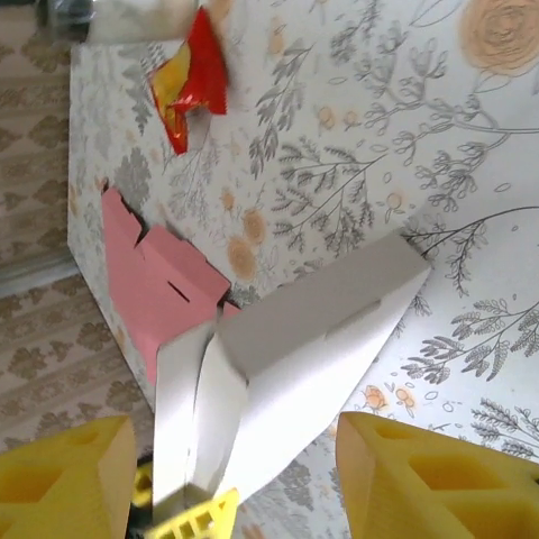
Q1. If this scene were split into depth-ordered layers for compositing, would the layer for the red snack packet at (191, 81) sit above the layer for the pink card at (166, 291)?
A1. yes

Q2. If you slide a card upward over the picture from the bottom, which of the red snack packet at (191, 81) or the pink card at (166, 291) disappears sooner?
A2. the pink card

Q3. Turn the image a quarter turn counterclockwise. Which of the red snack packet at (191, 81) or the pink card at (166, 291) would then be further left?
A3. the red snack packet

